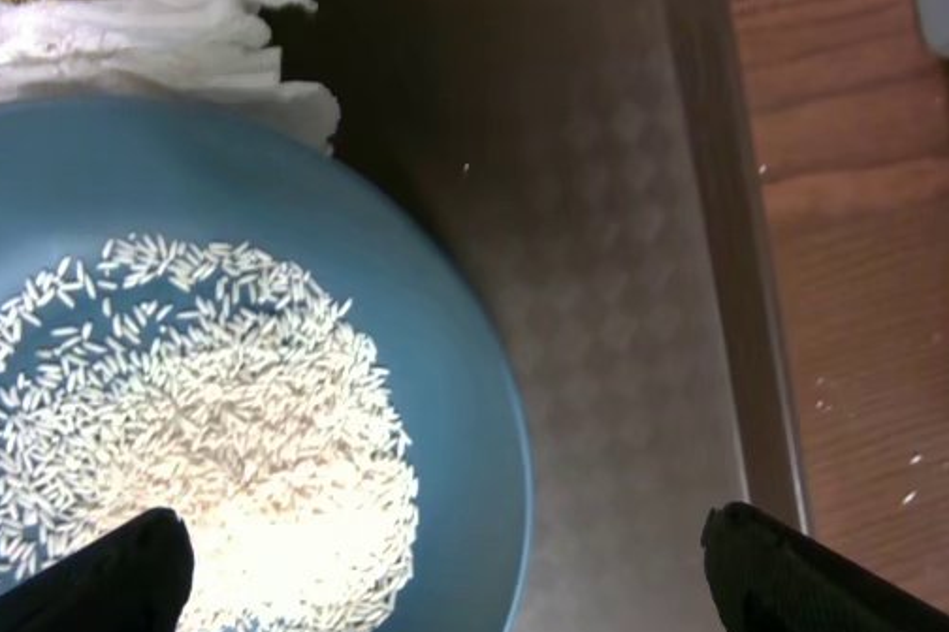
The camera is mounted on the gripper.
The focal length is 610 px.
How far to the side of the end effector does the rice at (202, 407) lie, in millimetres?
74 millimetres to the left

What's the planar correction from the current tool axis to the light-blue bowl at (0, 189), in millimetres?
116 millimetres to the left, 34 millimetres up

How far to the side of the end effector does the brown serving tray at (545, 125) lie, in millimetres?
35 millimetres to the right

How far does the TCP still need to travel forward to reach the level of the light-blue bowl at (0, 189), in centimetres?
8.8 centimetres

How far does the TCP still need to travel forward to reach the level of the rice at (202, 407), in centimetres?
8.8 centimetres

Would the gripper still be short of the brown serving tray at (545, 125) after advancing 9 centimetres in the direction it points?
yep

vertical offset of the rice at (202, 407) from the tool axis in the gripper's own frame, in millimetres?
34 millimetres down

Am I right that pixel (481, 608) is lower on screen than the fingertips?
yep

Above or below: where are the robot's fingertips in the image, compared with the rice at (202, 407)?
below

